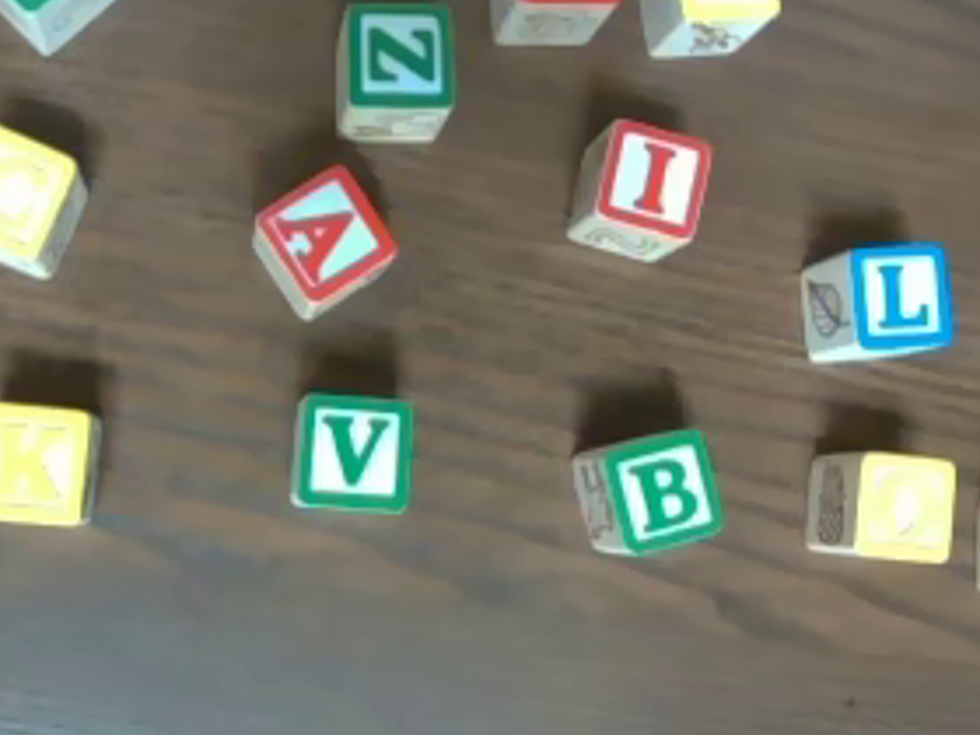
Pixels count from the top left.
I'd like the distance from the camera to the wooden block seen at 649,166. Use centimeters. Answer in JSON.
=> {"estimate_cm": 32.3}
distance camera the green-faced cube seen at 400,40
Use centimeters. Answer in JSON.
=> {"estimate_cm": 31.5}
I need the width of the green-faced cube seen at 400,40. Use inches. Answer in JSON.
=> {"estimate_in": 1.3}
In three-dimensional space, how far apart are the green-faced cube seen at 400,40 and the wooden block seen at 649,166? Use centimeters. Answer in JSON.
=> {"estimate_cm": 7.9}
